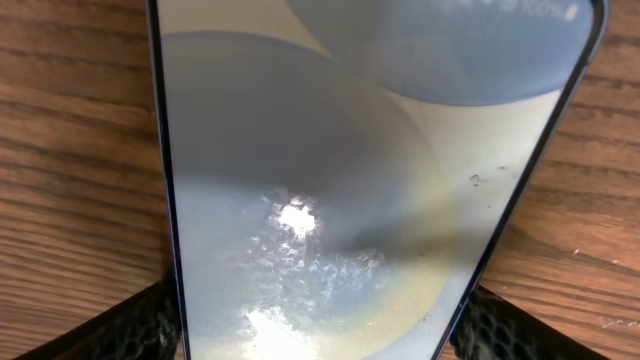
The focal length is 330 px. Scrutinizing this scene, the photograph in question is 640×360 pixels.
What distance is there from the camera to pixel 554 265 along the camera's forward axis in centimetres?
8.8

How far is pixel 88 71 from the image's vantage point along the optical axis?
0.213 ft

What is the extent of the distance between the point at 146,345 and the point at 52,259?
3.8 cm

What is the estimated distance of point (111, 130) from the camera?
71 millimetres

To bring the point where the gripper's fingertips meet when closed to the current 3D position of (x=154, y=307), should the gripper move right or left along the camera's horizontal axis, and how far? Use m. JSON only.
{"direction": "left", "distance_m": 0.041}

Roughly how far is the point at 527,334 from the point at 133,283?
0.331ft

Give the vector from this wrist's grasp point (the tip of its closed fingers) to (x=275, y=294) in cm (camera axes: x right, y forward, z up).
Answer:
(-1.1, -0.9, 0.3)

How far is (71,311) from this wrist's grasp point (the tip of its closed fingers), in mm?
78

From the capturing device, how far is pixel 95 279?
0.094 metres

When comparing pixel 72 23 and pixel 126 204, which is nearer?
pixel 72 23

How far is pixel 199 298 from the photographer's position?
0.290 feet

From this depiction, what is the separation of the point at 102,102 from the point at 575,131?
0.332 ft

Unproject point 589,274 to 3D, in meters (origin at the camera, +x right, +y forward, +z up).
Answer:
(0.074, 0.089, -0.026)

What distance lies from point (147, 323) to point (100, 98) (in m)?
0.053

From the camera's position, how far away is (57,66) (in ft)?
0.212

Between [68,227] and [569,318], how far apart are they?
14.6 centimetres

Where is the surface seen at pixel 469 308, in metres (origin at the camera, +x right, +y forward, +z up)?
(0.041, 0.088, -0.035)

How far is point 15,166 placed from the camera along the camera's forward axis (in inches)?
2.99

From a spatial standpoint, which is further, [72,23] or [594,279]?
[594,279]

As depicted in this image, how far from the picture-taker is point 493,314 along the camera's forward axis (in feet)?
0.250

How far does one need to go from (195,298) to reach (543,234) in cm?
9.4

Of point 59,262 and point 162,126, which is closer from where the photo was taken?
point 162,126

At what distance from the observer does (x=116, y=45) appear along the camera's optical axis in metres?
0.062

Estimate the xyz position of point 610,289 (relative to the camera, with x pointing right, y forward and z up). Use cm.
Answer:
(8.2, 9.1, -3.1)
